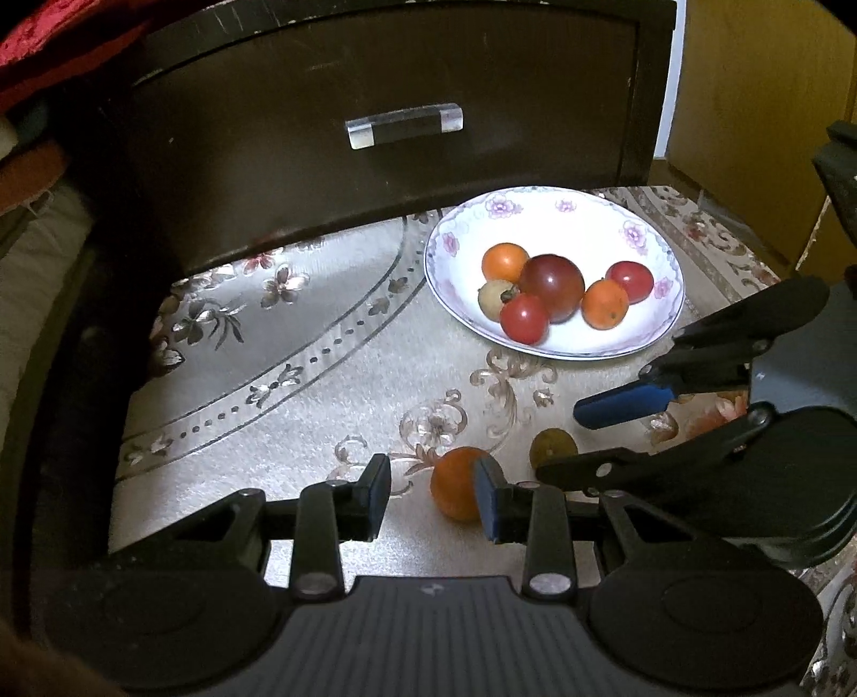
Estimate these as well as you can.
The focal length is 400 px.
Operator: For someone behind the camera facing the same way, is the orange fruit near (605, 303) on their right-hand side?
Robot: Yes.
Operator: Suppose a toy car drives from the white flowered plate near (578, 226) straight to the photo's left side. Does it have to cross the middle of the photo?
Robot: Yes.
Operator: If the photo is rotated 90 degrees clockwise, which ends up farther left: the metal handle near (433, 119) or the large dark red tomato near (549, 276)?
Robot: The large dark red tomato.
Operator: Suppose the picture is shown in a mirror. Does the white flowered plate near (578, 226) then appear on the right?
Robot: No.
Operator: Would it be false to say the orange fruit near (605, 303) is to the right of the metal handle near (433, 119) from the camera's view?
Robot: No.
